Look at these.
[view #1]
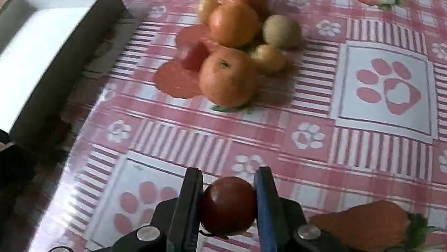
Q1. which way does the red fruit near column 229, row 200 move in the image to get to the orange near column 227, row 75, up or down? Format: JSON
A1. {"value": "up"}

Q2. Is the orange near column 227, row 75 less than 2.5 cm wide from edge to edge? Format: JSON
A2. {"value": false}

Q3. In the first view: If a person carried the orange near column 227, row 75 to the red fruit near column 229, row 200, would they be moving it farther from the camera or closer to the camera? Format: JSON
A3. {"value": "closer"}

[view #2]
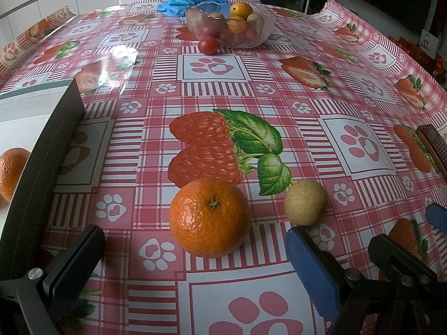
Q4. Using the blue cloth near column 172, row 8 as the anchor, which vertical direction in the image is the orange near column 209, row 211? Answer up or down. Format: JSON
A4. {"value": "down"}

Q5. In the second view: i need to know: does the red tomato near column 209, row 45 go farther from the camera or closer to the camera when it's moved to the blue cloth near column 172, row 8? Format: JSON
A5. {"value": "farther"}

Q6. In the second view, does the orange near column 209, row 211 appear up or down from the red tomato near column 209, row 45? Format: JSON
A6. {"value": "down"}

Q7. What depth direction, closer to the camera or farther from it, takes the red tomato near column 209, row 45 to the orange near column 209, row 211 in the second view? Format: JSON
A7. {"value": "closer"}

